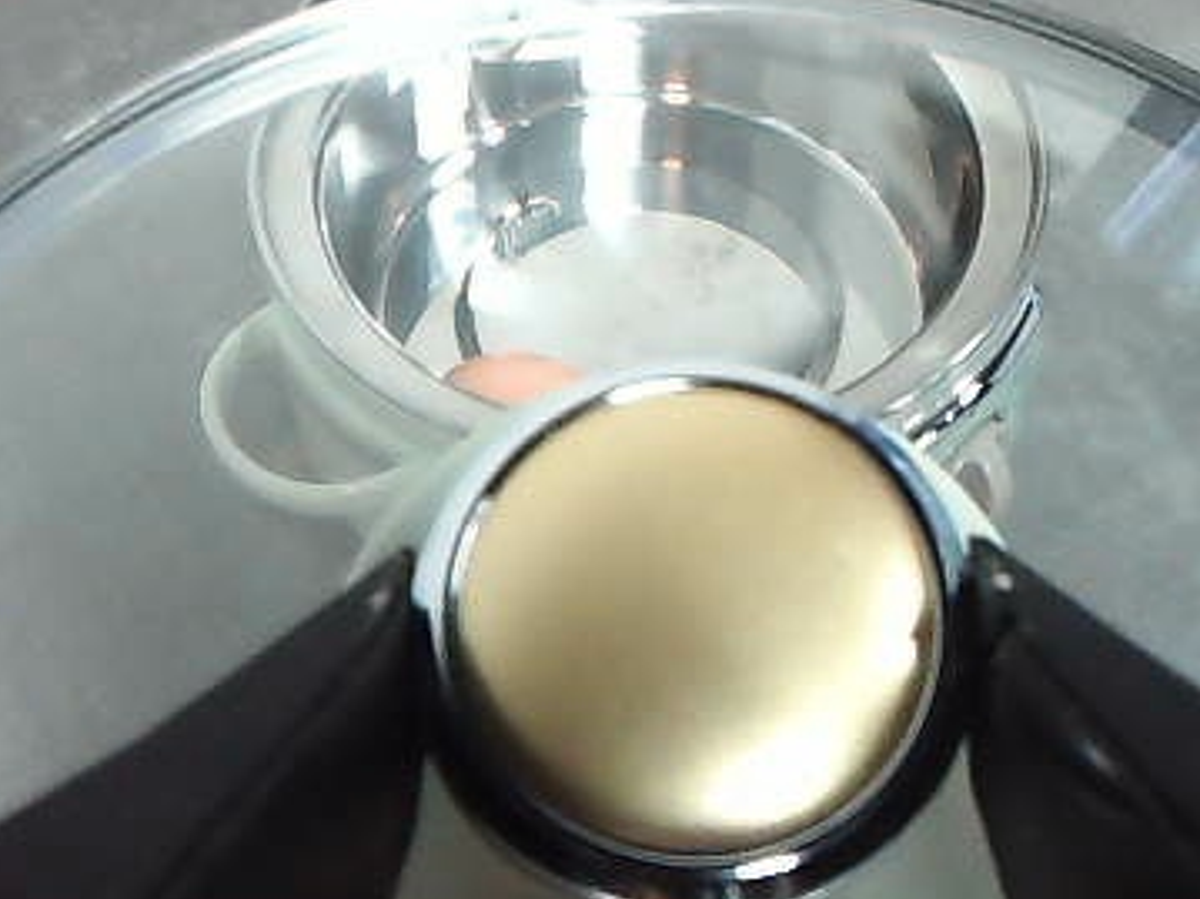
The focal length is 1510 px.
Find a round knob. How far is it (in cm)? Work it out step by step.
Pixel: (703, 593)
Edges: (456, 621), (937, 621)
Size in the image = 937 - 456 = 481 px
Real size ≈ 3.6 cm
Distance from the camera = focal length · real size / size in the image = 1510 · 3.6 / 481 = 11.3 cm
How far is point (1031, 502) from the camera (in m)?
0.531
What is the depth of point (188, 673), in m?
0.487
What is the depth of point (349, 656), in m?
0.106
